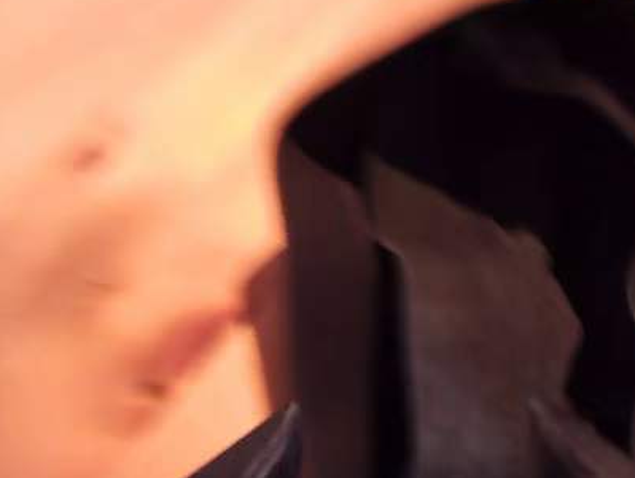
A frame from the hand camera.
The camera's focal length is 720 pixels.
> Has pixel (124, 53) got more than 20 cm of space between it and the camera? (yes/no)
Yes.
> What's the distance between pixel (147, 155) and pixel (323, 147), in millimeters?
Roughly 100 mm in a straight line.
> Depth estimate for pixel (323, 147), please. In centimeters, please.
It's roughly 18.3 cm from the lens.
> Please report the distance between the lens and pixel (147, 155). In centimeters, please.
Somewhere near 26.2 cm.
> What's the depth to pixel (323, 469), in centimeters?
Looks like 17.8 cm.
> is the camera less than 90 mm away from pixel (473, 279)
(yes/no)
No.
